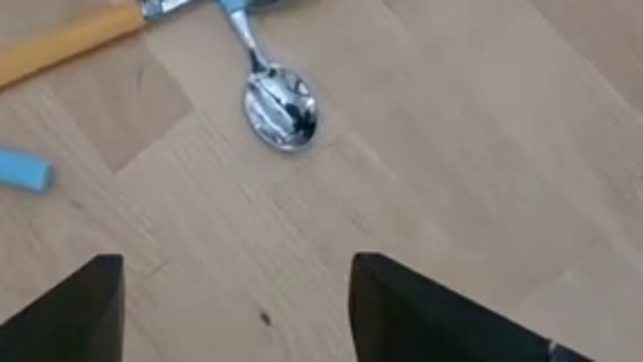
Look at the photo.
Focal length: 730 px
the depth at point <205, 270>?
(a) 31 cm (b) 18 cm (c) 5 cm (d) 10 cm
a
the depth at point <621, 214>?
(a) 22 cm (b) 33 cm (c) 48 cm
b
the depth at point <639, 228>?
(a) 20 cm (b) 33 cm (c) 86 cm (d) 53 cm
b
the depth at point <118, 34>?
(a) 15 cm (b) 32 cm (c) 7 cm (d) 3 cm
b
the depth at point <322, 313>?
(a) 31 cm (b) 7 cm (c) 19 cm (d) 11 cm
a
